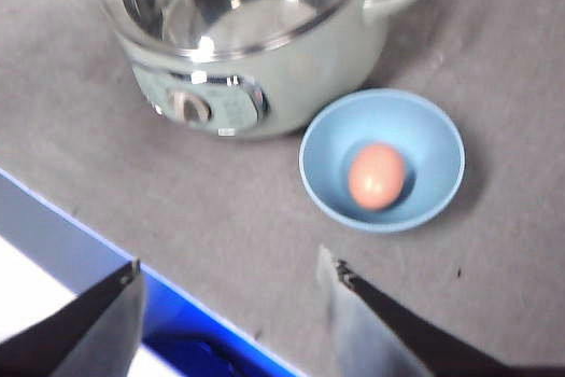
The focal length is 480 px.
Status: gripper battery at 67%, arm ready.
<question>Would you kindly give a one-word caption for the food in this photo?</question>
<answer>Egg</answer>
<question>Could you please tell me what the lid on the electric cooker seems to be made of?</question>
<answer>Clear glass with a metal rim</answer>
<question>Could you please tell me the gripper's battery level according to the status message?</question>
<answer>67%</answer>
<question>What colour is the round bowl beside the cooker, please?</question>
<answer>Light blue</answer>
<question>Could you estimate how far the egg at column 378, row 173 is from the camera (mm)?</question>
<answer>It's about 382 mm away.</answer>
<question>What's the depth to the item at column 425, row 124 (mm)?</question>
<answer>Somewhere near 389 mm.</answer>
